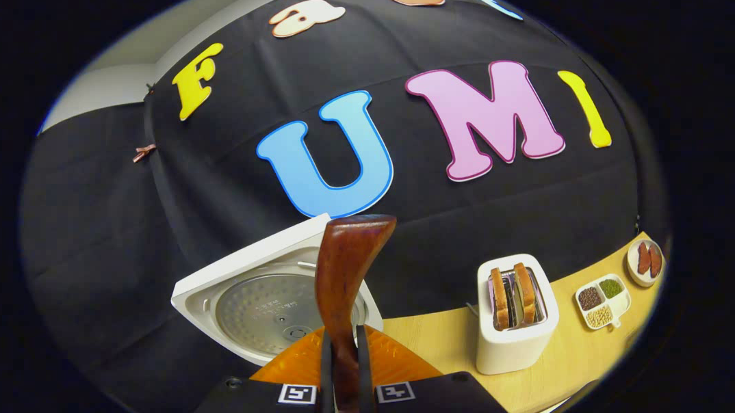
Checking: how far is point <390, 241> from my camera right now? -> Roughly 56.2cm from the viewpoint.
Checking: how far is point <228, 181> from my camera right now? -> Roughly 52.1cm from the viewpoint.
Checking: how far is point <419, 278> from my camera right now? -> Roughly 57.9cm from the viewpoint.
